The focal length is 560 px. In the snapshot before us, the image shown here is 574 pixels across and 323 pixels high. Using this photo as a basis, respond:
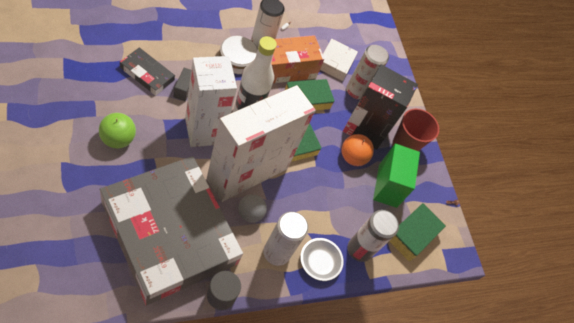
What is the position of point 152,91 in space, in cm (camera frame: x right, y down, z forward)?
(-27.8, -14.3, 115.5)

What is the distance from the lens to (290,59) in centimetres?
119.6

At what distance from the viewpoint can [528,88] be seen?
250.8cm

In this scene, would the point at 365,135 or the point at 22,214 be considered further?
the point at 365,135

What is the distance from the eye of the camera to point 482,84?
8.046 ft

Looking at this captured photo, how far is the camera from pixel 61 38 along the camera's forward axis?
117.4 centimetres

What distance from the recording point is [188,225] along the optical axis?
976mm

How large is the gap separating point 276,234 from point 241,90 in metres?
0.30

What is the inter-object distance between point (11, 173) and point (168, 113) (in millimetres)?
311

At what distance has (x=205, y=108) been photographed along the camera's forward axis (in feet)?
3.31

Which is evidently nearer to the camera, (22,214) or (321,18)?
(22,214)

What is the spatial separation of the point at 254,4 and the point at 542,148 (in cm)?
156.2

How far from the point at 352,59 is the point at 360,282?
51.9 cm

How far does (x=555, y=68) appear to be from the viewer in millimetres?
2611

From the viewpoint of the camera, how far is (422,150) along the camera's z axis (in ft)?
4.09

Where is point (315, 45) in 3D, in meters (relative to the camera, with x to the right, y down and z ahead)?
(0.063, -0.256, 1.232)

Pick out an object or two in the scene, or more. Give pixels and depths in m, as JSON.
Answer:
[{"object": "can", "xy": [285, 238], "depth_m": 0.928}, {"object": "box", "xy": [296, 59], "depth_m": 1.200}, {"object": "sponge", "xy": [417, 232], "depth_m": 1.097}, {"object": "bottle", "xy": [257, 76], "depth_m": 1.039}]

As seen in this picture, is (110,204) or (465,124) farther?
(465,124)
